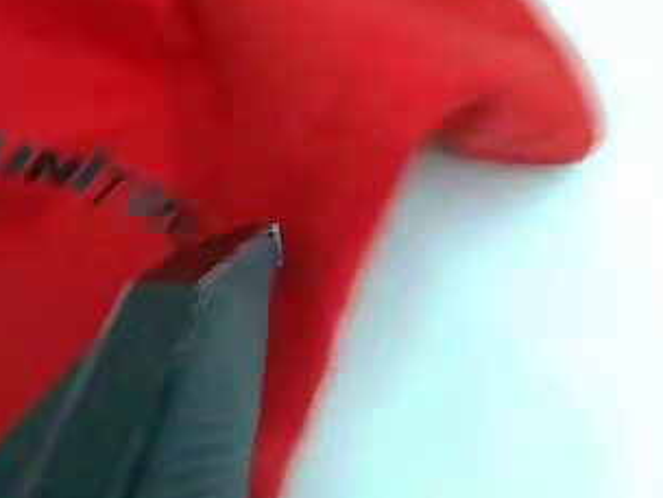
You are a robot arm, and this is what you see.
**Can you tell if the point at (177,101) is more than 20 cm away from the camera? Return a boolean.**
False

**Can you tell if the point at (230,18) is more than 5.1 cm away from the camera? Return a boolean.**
True

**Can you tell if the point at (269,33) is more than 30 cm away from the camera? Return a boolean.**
False

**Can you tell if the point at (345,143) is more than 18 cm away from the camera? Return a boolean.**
False

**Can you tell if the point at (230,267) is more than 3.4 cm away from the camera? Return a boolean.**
True

